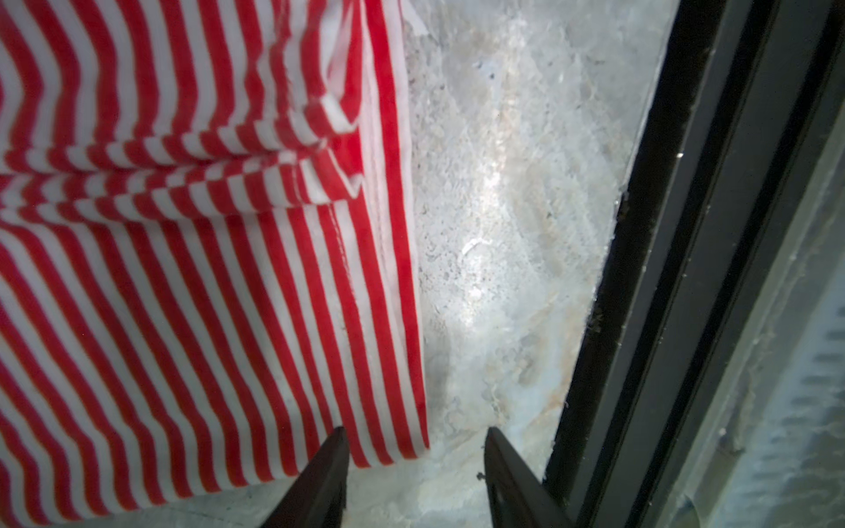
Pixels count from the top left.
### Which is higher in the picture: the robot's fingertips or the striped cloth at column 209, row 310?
the striped cloth at column 209, row 310

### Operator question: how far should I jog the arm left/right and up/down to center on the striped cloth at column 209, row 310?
0.07 m left, then 0.03 m up

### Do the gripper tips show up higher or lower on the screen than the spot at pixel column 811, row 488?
higher

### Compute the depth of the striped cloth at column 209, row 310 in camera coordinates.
0.10 m

